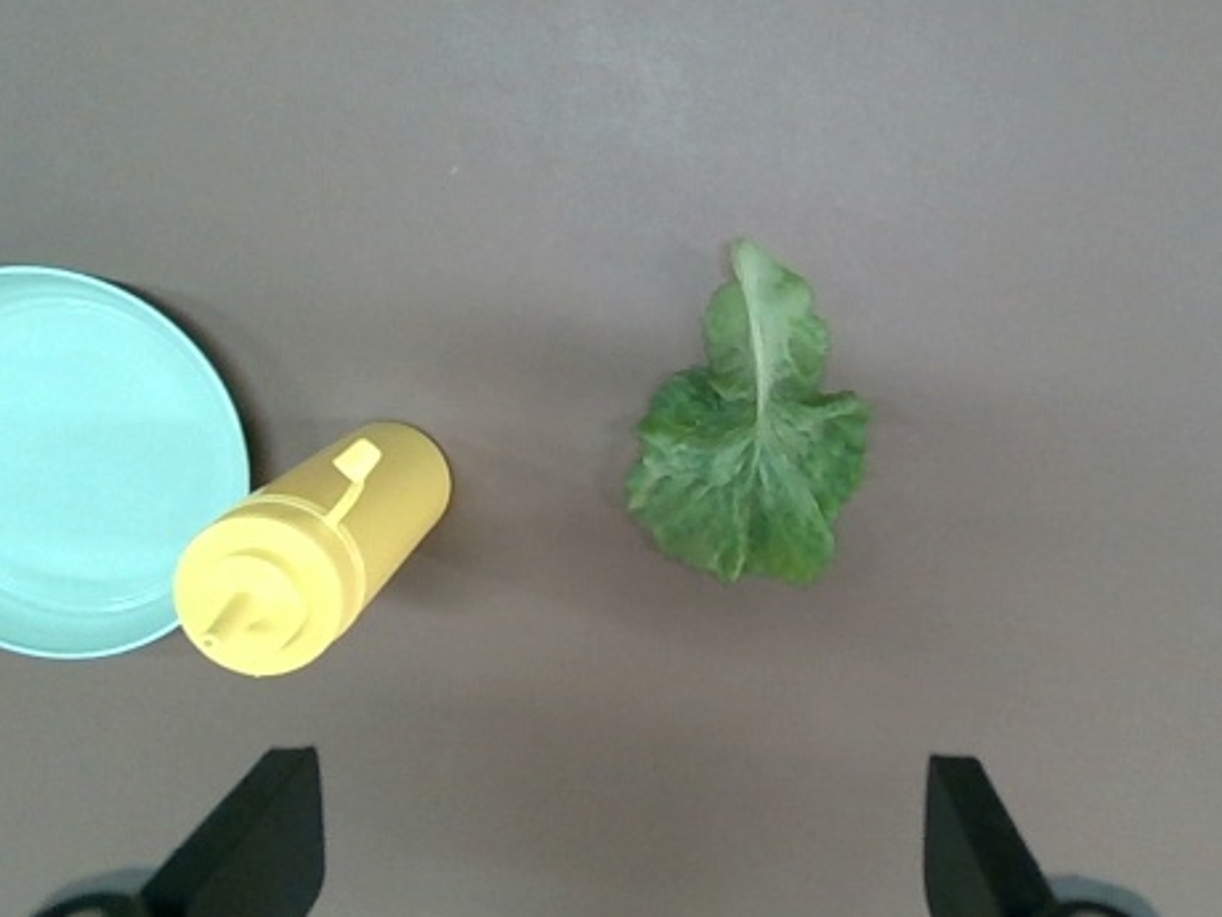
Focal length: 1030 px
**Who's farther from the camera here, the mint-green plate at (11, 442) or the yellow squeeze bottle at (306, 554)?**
The mint-green plate is deeper.

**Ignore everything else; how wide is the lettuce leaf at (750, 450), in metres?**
About 0.110 m across.

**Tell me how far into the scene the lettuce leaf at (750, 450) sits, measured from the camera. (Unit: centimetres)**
Estimated at 51.0 cm.

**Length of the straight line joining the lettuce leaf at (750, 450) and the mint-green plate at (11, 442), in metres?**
The distance is about 0.373 m.

